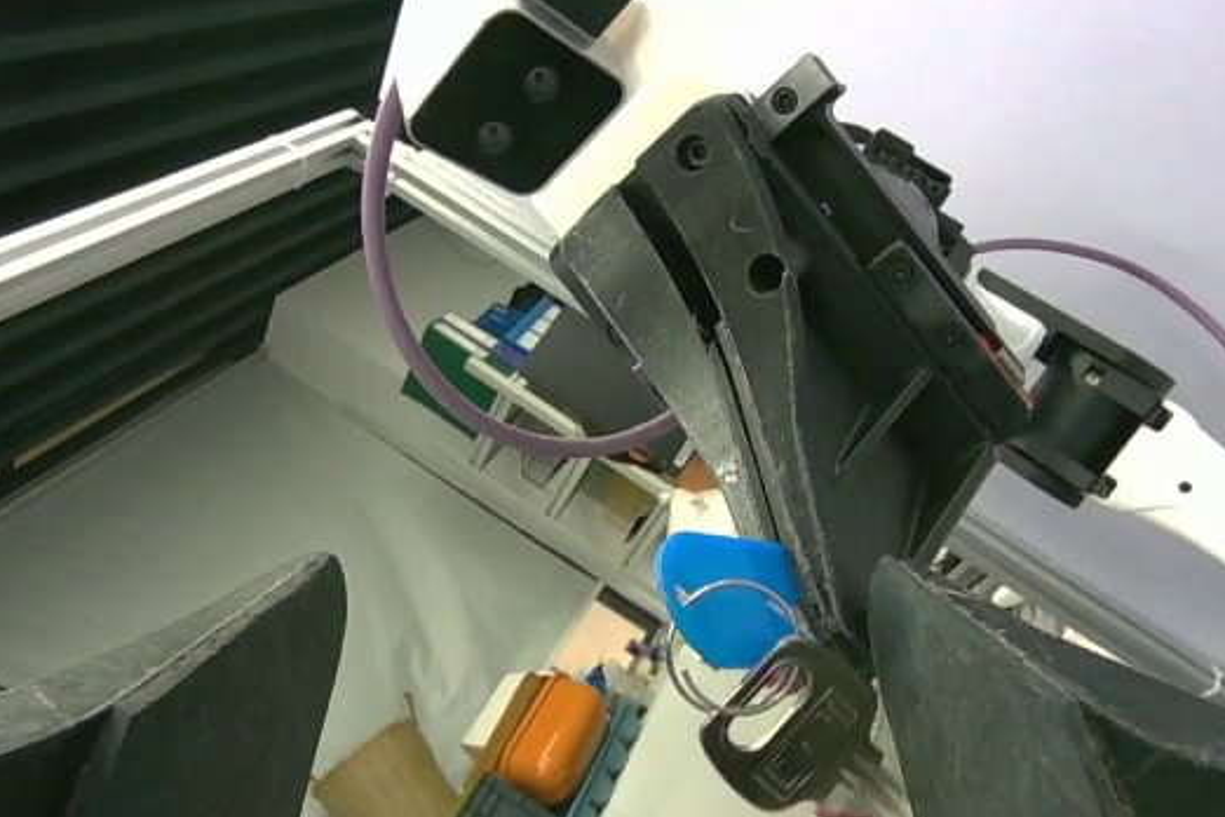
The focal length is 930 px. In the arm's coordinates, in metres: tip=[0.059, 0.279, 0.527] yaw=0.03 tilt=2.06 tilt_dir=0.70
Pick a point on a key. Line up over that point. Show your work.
Key: pixel (820, 752)
Going straight down, the gripper lands at: (744, 668)
Offset right in the image ~ -0.003 m
Offset up in the image ~ -0.014 m
Image right, in the arm's axes = (cos(yaw), sin(yaw)) = (cos(0.03), sin(0.03)) = (1.000, 0.030)
Image up, in the arm's axes = (-sin(yaw), cos(yaw)) = (-0.030, 1.000)
Move = offset right * image right + offset up * image up = -0.003 * (1.000, 0.030) + (-0.014) * (-0.030, 1.000) = (-0.003, -0.014) m
Target = tip + move = (0.059, 0.279) + (-0.003, -0.014) = (0.056, 0.265) m
Distance to move = sqrt((-0.003)**2 + (-0.014)**2) = 0.014 m
Lined up to begin with (within 0.02 m)? 0.014 < 0.02, so yes
